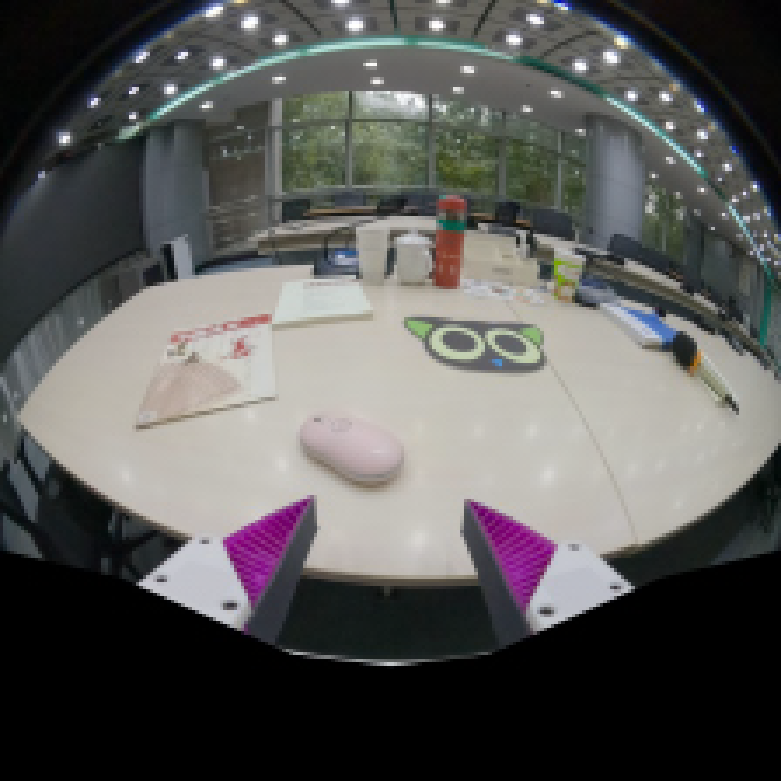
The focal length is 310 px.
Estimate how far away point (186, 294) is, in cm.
71.5
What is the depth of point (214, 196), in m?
3.91
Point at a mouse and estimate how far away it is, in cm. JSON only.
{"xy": [360, 451], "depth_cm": 25.2}
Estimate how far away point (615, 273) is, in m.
1.61
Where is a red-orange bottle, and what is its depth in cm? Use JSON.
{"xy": [451, 210], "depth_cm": 58.0}
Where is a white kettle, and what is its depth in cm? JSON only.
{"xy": [413, 249], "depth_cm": 63.0}
